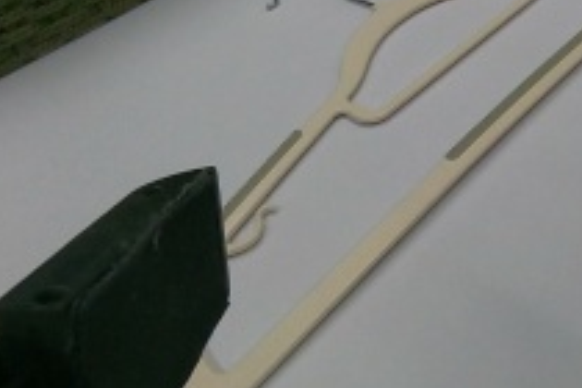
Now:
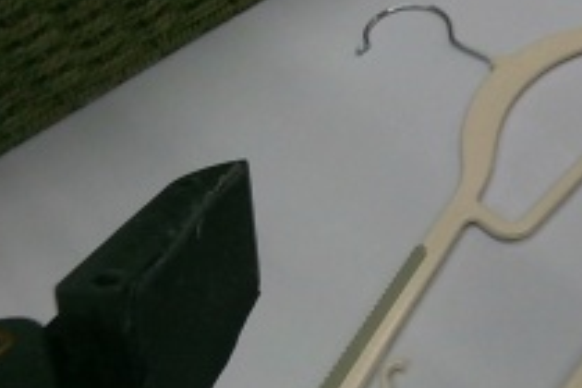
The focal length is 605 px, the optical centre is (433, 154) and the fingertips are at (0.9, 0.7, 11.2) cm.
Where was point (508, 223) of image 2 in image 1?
[370, 112]
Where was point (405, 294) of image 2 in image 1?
[281, 162]
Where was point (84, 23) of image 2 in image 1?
out of view
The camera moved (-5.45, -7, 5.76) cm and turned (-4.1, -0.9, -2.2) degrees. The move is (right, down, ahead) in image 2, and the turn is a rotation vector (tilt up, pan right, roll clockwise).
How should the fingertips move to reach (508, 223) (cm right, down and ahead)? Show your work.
Same point in image 1: (370, 112)
Lens distortion: small
Without the rotation = (370, 112) rotated by (4.1, 0.9, 2.2) degrees = (382, 66)
Disparity in y = 66 - 223 = -157 px
Pixels from centre = 66 - 154 = -88 px
Depth = (focal length * move down - pixels from centre * move ahead) / disparity = (605 * (-7) - (-88) * 5.76) / (-157) = (-4235 - (-506.88)) / (-157) = -3728.12 / (-157) = 23.7 cm
Right of the camera = (x - centre x) * depth / focal length = (508 - 433) * 23.7 / 605 = 2.9 cm
Down from the camera = (y - centre y) * depth / focal length = (223 - 154) * 23.7 / 605 = 2.7 cm
Offset = (right, down, depth) - fingertips = (2.9, 2.7, 23.7) - (0.9, 0.7, 11.2) = (2.0, 2.0, 12.5) cm
Would closing now pinch that exact spot? no
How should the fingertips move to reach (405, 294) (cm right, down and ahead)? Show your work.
Same point in image 1: (281, 162)
Lens distortion: small
Without the rotation = (281, 162) rotated by (4.1, 0.9, 2.2) degrees = (291, 113)
Disparity in y = 113 - 294 = -181 px
Pixels from centre = 113 - 154 = -41 px
Depth = (focal length * move down - pixels from centre * move ahead) / disparity = (605 * (-7) - (-41) * 5.76) / (-181) = (-4235 - (-236.16)) / (-181) = -3998.84 / (-181) = 22.1 cm
Right of the camera = (x - centre x) * depth / focal length = (405 - 433) * 22.1 / 605 = -1.0 cm
Down from the camera = (y - centre y) * depth / focal length = (294 - 154) * 22.1 / 605 = 5.1 cm
Offset = (right, down, depth) - fingertips = (-1.0, 5.1, 22.1) - (0.9, 0.7, 11.2) = (-1.9, 4.4, 10.9) cm
Would closing now pinch that exact spot? no
